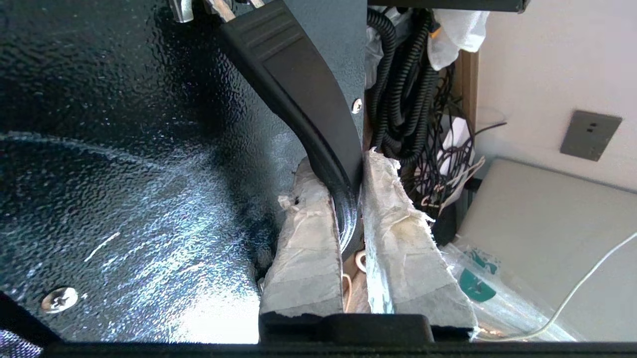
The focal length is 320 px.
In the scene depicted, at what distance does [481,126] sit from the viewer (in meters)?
0.806

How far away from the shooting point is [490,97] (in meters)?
0.748

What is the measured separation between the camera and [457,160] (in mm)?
789

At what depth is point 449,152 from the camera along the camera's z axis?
0.760 meters

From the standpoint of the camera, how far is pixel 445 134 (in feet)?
2.424

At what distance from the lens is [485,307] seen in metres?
0.467

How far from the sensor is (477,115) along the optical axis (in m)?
0.798
